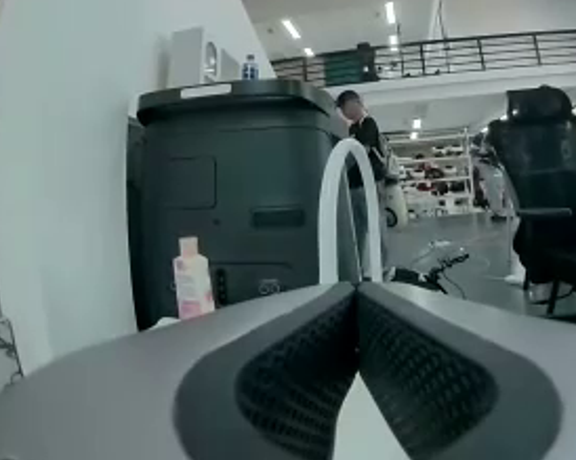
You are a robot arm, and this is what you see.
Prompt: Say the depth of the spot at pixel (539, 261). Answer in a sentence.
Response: That's 91 centimeters.

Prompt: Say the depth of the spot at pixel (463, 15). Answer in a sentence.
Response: That's 427 centimeters.

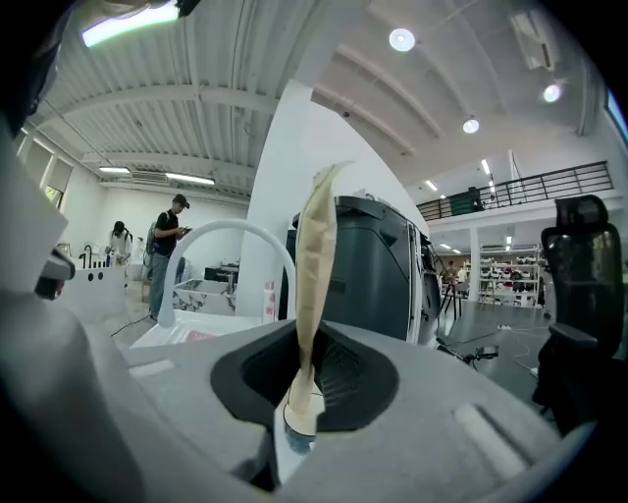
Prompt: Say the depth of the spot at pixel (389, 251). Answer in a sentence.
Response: That's 50 centimeters.

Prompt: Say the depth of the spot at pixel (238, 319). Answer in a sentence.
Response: That's 57 centimeters.

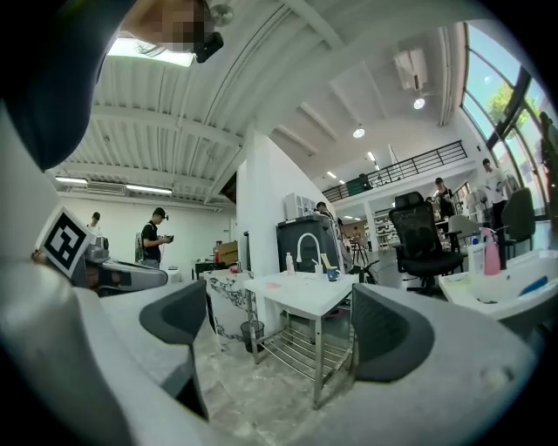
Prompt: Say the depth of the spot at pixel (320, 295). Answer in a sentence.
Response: That's 58 centimeters.

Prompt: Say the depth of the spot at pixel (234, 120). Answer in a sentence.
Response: That's 164 centimeters.

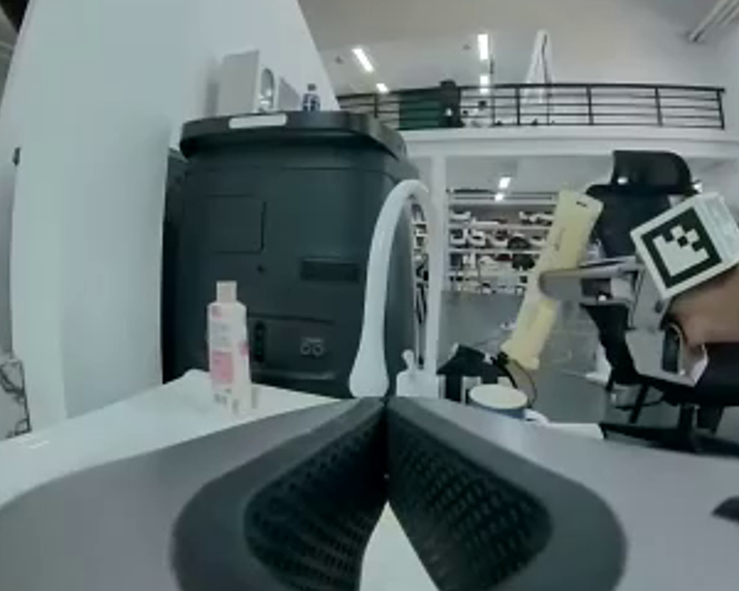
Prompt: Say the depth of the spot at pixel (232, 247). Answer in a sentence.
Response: That's 77 centimeters.

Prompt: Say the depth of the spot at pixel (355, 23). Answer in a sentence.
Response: That's 516 centimeters.

